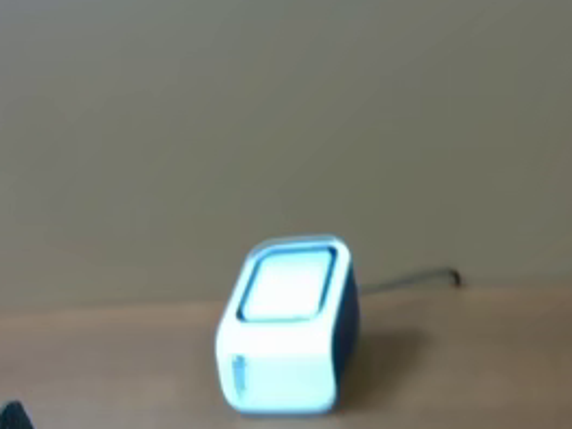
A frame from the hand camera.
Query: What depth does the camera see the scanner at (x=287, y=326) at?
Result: 51.6 centimetres
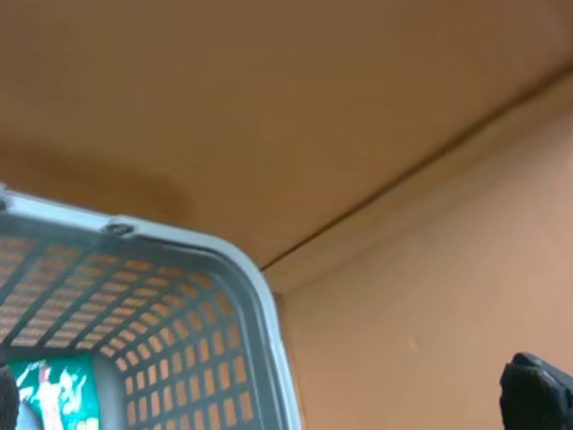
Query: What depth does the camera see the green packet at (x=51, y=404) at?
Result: 50.7 centimetres
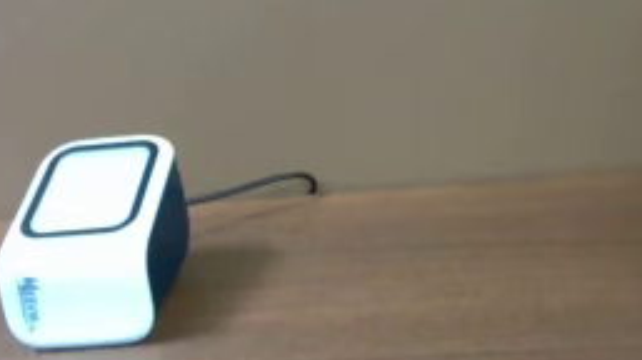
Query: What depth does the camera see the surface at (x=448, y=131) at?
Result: 61.7 centimetres
